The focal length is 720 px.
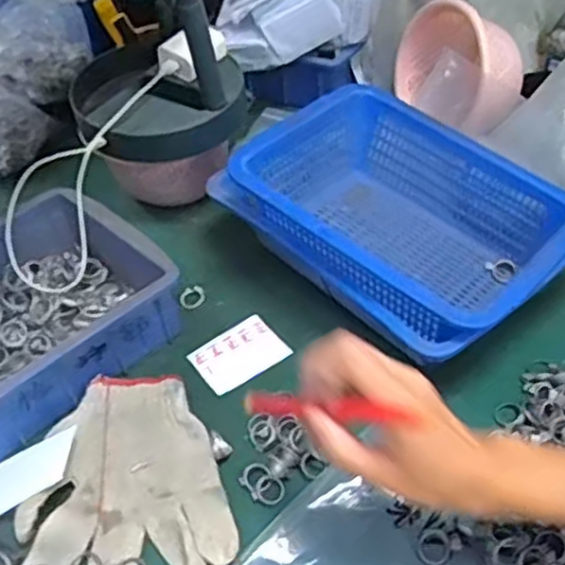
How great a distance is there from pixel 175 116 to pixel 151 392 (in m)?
0.266

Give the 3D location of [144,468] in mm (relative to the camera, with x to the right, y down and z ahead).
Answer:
(-101, 140, 542)

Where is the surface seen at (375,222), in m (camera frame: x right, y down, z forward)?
(0.092, -0.057, 0.696)

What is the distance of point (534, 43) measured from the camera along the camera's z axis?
2209mm

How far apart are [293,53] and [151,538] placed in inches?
21.71

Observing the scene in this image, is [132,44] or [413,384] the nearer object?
[413,384]

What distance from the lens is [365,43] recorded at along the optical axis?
0.861 metres

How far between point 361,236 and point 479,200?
11.5cm

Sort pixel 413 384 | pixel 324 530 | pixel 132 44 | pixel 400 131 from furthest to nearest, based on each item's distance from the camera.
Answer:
1. pixel 132 44
2. pixel 400 131
3. pixel 324 530
4. pixel 413 384

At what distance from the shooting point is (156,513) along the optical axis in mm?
523

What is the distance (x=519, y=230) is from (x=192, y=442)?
0.344 m

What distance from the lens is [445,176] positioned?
0.676m

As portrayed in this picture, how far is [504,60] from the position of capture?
0.737m

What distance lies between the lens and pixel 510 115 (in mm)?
721

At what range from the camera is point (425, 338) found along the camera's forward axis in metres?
0.525

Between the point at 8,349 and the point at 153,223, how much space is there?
20.6cm

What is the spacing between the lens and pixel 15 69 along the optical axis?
0.864 metres

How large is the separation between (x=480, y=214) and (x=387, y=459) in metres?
0.353

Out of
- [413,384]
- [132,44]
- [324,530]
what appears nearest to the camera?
[413,384]

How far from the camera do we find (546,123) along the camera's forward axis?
2.280ft

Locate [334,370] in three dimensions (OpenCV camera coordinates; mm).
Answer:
(28, 47, 374)

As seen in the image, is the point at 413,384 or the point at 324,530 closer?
the point at 413,384
